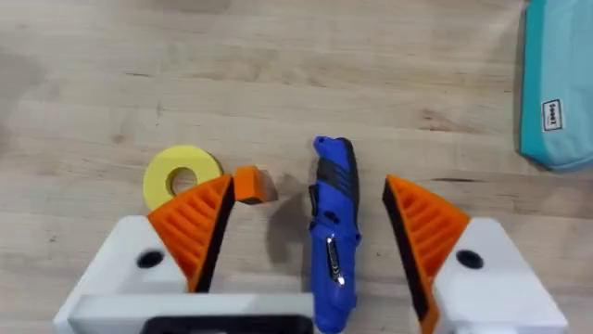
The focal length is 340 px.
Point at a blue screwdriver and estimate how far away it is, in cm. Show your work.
Location: (334, 233)
Edges: (310, 235), (360, 234)
Span in pixels = √((360 - 310)² + (235 - 234)²) = 50 px
Actual span ≈ 5.3 cm
Distance from the camera = focal length × actual span / span in pixels = 340 × 5.3 / 50 = 36.0 cm
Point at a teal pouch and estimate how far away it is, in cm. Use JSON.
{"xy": [556, 84], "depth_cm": 36.8}
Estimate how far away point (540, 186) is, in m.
0.397
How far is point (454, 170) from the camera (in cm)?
40.2
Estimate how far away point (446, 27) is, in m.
0.434
